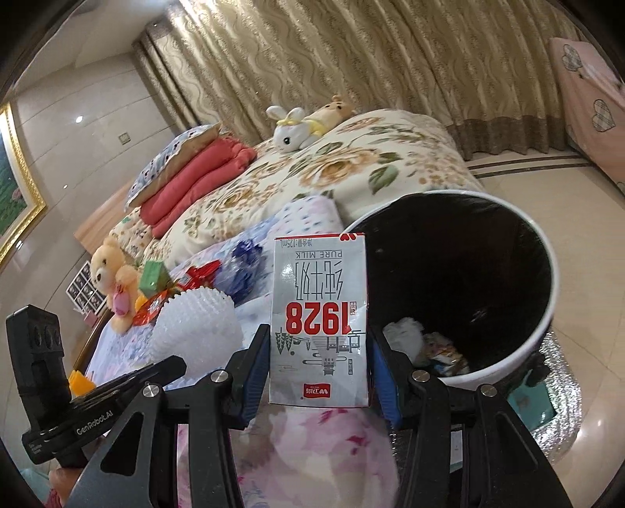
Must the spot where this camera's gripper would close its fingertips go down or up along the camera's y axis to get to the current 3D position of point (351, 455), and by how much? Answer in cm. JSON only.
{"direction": "down", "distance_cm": 8.7}

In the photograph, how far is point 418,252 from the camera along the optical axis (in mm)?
257

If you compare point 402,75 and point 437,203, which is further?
point 402,75

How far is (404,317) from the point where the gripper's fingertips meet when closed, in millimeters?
188

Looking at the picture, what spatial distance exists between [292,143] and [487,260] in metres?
0.739

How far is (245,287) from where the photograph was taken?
0.294 metres

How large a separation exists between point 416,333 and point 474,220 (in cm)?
14.5

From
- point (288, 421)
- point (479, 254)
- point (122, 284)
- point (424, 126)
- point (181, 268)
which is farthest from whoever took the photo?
point (424, 126)

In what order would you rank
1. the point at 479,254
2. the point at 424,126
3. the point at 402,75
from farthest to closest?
the point at 402,75 → the point at 424,126 → the point at 479,254

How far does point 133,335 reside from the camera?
0.419 m

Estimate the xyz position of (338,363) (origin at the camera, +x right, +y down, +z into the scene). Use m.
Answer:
(0.009, 0.043, 0.102)

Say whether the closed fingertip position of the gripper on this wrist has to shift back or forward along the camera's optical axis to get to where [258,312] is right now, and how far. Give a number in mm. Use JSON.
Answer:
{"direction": "forward", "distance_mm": 139}

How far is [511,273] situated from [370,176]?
1.000ft

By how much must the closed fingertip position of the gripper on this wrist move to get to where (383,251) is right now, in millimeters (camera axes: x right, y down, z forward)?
(70, -55, 125)

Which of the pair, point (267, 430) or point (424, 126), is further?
point (424, 126)

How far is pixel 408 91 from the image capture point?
3.527 feet

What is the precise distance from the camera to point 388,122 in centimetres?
59.3

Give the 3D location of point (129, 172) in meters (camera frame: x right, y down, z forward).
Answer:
(-1.351, -0.685, 1.232)

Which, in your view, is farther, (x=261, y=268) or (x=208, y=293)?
(x=261, y=268)

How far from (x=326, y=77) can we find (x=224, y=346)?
5.186ft

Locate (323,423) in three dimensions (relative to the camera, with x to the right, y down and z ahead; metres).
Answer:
(0.004, 0.110, 0.146)

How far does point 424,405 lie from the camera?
0.060 m

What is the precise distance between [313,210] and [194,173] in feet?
2.452

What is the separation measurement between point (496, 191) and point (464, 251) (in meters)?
1.057

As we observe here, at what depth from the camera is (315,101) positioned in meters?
1.246

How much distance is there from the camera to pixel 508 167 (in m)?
0.987

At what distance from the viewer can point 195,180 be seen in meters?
0.881
